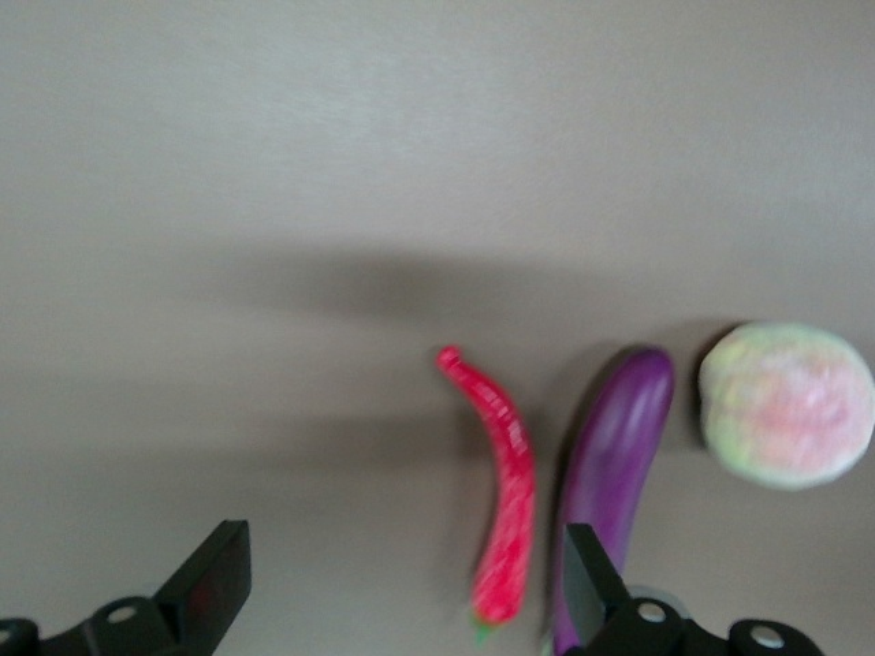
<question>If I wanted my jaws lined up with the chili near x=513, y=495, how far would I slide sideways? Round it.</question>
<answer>right by 5 cm</answer>
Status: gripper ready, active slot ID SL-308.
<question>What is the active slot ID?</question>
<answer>SL-308</answer>
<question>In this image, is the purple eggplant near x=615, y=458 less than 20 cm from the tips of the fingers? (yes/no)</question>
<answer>yes</answer>
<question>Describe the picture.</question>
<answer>A red chili, a purple eggplant and a round pale green and pink object lie on a plain surface, with black gripper jaws at the bottom edge.</answer>
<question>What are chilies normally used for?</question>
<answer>They are used to add spicy heat and flavor to food.</answer>
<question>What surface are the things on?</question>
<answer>A plain, smooth grey surface</answer>
